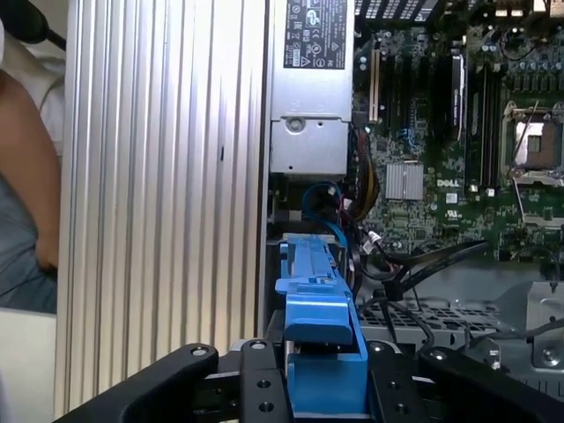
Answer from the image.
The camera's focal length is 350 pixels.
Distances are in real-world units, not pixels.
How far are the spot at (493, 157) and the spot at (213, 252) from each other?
around 36.2 cm
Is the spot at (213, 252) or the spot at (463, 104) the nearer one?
the spot at (463, 104)
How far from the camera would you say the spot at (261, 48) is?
around 45.3 cm
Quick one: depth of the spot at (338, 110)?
around 28.1 cm
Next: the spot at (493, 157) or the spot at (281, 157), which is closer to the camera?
the spot at (281, 157)
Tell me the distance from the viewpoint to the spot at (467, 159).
around 41.5 cm
